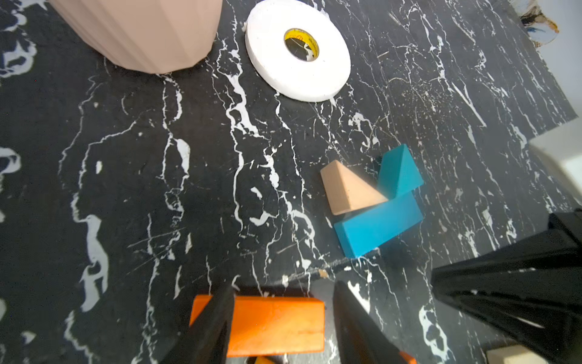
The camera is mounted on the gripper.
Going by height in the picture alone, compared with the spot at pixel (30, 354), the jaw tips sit higher.
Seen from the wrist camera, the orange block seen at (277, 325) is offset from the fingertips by 0.4 centimeters left.
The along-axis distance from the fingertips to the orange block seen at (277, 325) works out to 1.3 centimeters.
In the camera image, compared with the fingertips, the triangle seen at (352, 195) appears higher.
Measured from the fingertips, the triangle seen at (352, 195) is 9.5 centimeters away.
